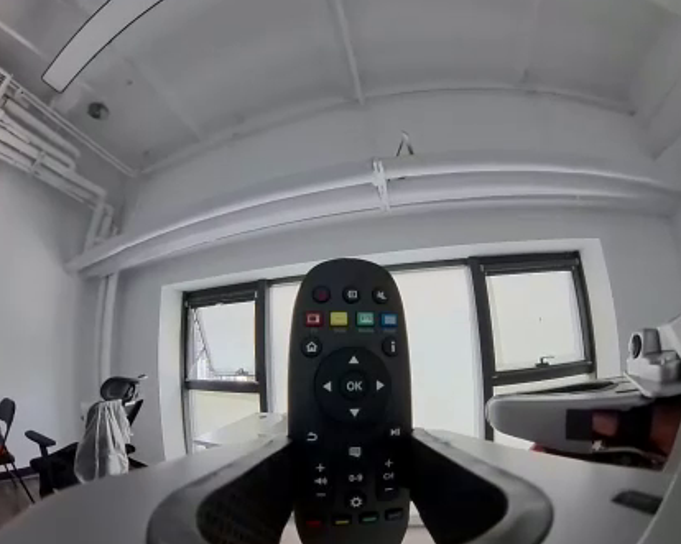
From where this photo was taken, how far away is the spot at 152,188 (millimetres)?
Depth: 2217 millimetres.
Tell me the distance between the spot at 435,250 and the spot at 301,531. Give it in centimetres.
Approximately 163.2 centimetres.
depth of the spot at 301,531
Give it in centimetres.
About 7.8 centimetres.
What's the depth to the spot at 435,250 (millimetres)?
Roughly 1559 millimetres.
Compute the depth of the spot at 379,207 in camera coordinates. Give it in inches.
The spot at 379,207 sits about 58.1 inches away.
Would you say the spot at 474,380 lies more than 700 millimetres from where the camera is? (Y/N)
Y
